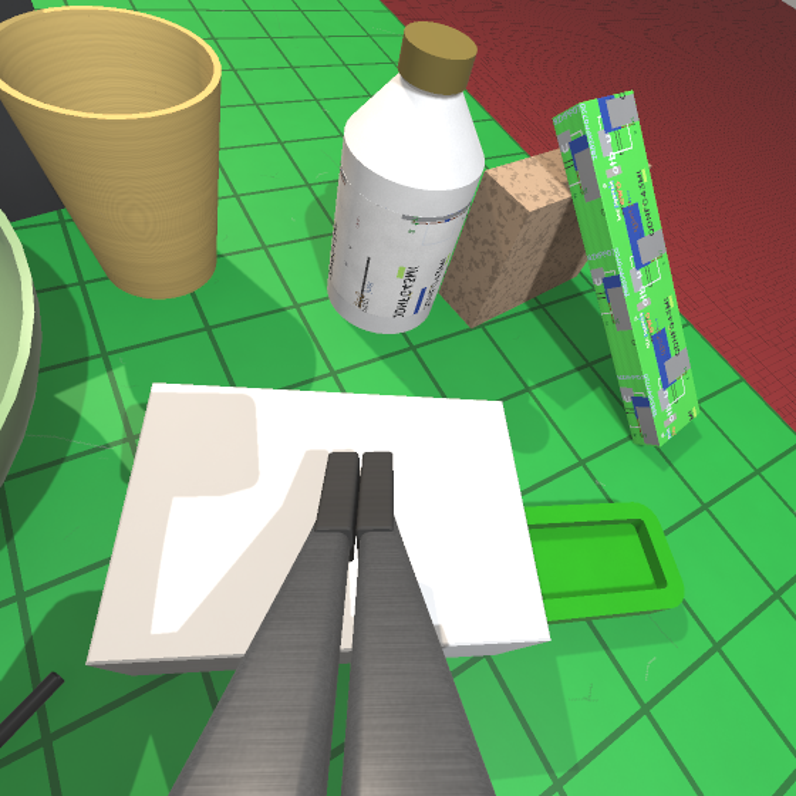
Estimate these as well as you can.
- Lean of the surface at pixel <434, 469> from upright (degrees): 90 deg
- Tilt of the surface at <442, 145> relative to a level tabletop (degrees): 54 deg
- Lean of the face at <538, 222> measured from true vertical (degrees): 0 deg
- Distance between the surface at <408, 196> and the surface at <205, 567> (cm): 16.8 centimetres
